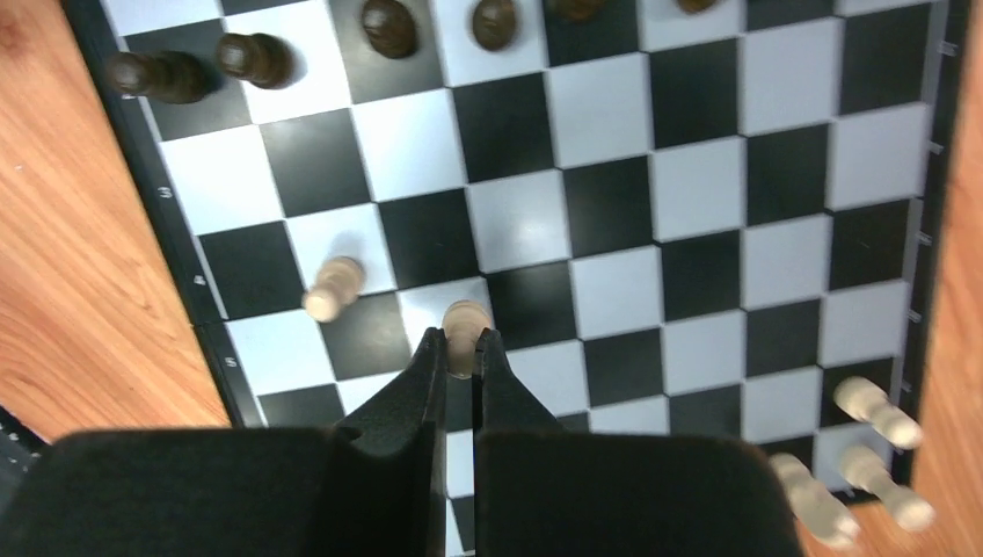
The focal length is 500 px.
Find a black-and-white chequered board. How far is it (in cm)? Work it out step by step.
Location: (653, 179)
Endpoints: (165, 250), (934, 250)
Span in pixels = 934 - 165 = 769 px
Physical span ≈ 27.8 cm
Distance = focal length × physical span / span in pixels = 500 × 27.8 / 769 = 18.1 cm
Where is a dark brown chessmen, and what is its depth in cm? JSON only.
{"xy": [387, 23], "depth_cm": 13.0}
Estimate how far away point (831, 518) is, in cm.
18.1
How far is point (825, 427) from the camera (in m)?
0.208
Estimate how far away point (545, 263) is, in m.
0.178
